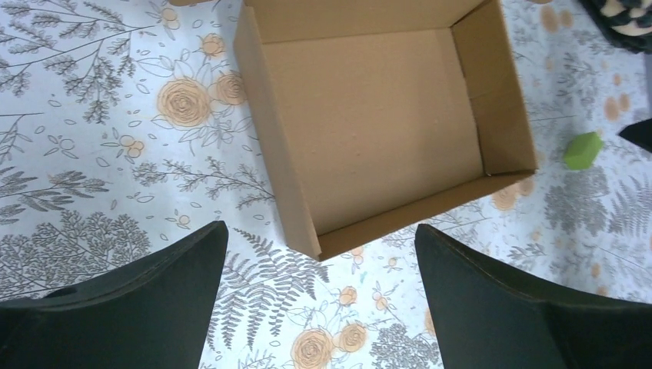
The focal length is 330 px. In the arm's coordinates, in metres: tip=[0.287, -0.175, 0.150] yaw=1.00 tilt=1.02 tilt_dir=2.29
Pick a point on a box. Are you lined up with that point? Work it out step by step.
Box: pixel (384, 123)
Where the gripper would land if lowered straight down: (254, 224)
Error right in the image: about 0.129 m
Error up in the image: about 0.102 m
Image right, in the arm's axes = (cos(yaw), sin(yaw)) = (cos(1.00), sin(1.00)) = (0.540, 0.841)
Image up, in the arm's axes = (-sin(yaw), cos(yaw)) = (-0.841, 0.540)
Move = error right * image right + error up * image up = 0.129 * (0.540, 0.841) + 0.102 * (-0.841, 0.540) = (-0.016, 0.164) m
Goal = tip + move = (0.287, -0.175) + (-0.016, 0.164) = (0.271, -0.011) m
Distance to move = sqrt((-0.016)^2 + 0.164^2) = 0.165 m
Lined up (within 0.02 m)? 0.165 >= 0.02, so no
